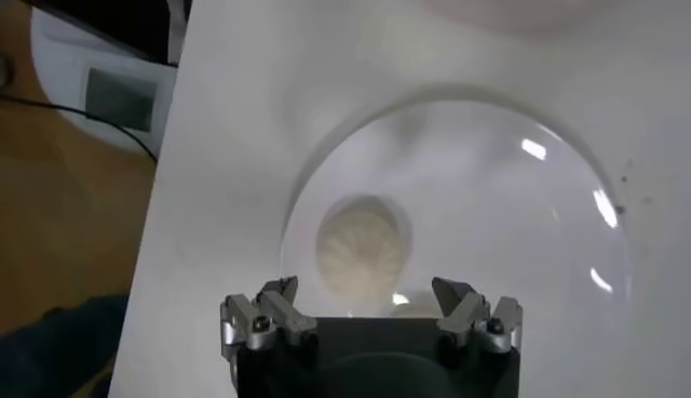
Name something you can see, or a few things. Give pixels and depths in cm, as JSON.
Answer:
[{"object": "pleated baozi", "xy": [362, 248], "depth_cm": 33.6}, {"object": "plate", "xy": [506, 204], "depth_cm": 33.6}]

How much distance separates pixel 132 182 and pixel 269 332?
3.875ft

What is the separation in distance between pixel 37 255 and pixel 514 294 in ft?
4.58

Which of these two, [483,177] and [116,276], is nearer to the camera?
[483,177]

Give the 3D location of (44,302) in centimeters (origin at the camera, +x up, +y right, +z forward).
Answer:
(-31.3, -96.7, 112.6)

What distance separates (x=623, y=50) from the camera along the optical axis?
341mm

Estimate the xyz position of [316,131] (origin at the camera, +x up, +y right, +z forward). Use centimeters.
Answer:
(6.8, -3.1, 34.1)

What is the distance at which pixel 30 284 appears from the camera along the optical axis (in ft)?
3.70

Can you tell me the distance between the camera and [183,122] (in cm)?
34.1

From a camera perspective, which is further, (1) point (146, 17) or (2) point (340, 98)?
(1) point (146, 17)

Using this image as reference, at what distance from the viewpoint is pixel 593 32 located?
1.119 feet

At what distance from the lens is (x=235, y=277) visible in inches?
13.34

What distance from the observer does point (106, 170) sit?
112.2cm

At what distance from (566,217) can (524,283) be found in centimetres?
7.3

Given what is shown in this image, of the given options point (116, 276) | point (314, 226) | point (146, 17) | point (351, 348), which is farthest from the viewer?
point (116, 276)

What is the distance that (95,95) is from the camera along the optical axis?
866mm

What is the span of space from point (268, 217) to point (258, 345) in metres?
0.21

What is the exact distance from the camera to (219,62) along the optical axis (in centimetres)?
34.2
